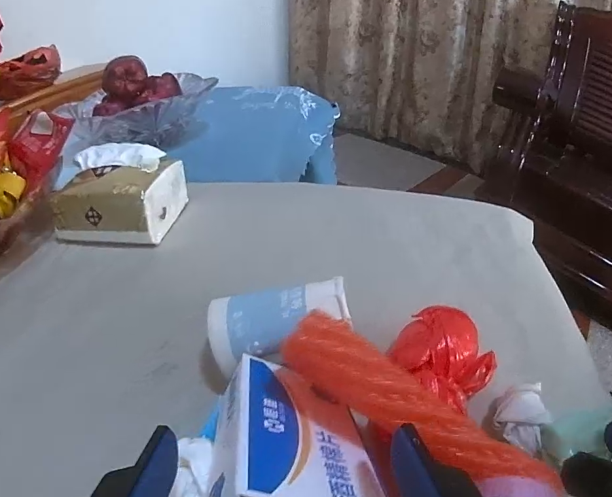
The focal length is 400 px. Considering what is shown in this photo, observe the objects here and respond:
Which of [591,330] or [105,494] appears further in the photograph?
[591,330]

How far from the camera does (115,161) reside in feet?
1.14

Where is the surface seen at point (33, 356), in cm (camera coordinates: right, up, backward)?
(-19.9, -7.0, -23.6)

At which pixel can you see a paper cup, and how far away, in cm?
[277,311], 19.8 cm

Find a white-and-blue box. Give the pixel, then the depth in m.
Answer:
(298, 456), 0.120 m

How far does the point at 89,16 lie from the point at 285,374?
1.81 meters

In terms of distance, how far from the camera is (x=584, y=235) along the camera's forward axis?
942 millimetres

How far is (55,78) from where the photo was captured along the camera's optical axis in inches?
41.10

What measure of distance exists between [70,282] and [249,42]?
86.57 inches

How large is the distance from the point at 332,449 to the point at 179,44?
6.801ft

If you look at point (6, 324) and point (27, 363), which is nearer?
point (27, 363)

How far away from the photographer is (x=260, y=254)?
33.9 centimetres

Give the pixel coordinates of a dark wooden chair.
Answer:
(611, 141)

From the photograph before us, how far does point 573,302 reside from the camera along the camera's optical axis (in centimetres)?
105.4

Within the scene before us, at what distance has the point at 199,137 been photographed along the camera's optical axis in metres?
0.60

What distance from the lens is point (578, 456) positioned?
114 millimetres

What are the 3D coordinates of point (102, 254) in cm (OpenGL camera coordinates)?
(-18.8, 0.0, -34.0)

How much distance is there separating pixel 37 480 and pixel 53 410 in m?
0.05

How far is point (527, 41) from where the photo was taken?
1434mm

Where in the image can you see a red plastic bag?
(441, 344)

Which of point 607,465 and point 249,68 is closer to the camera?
point 607,465

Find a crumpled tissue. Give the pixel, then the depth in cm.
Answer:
(520, 411), 19.1 cm

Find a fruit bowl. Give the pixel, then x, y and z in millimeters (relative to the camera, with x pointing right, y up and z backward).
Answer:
(150, 110), at (-202, 194, -492)
